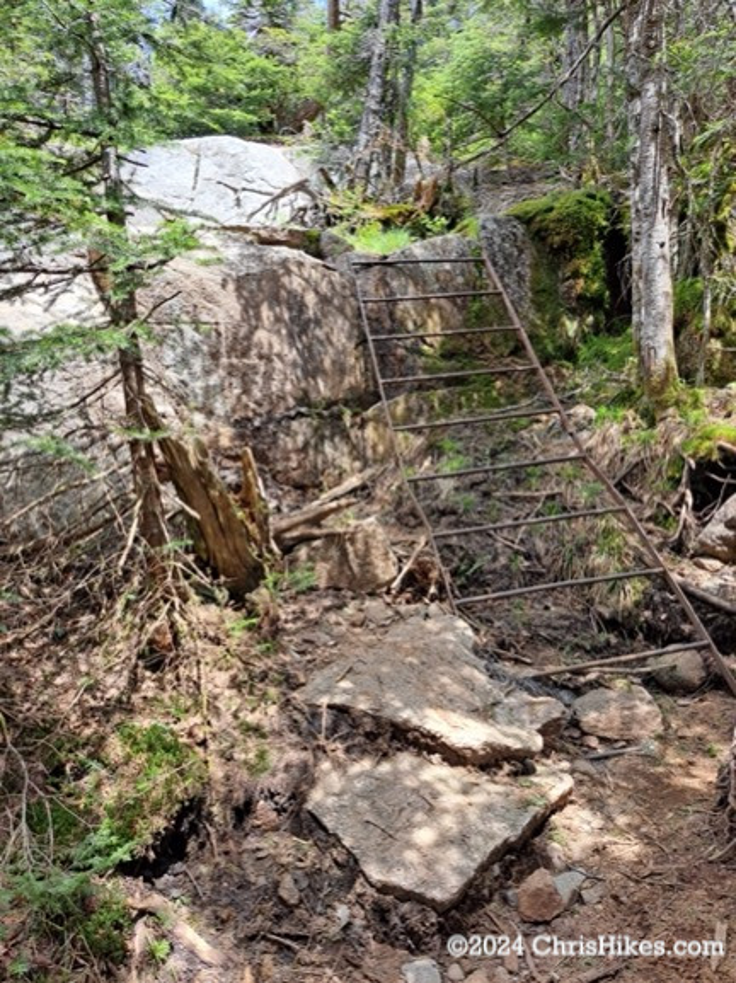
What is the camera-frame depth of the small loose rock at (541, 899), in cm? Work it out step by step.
Opposite edges: (541, 868), (541, 923)
Real size parallel to the image plane ≈ 17.9 cm
Size in pixels = 923 - 868 = 55 px
Focal length ≈ 710 px
Depth = focal length · real size / size in pixels = 710 · 17.9 / 55 = 231.1 cm
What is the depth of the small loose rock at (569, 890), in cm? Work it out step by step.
Opposite edges: (557, 874), (571, 904)
Real size parallel to the image plane ≈ 10.9 cm
Size in pixels = √((571 - 557)² + (904 - 874)²) = 33 px
Depth = focal length · real size / size in pixels = 710 · 10.9 / 33 = 234.5 cm
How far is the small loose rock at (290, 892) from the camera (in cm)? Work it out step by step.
Opposite edges: (282, 874), (296, 906)
Real size parallel to the image plane ≈ 11.7 cm
Size in pixels = √((296 - 282)² + (906 - 874)²) = 35 px
Depth = focal length · real size / size in pixels = 710 · 11.7 / 35 = 237.3 cm
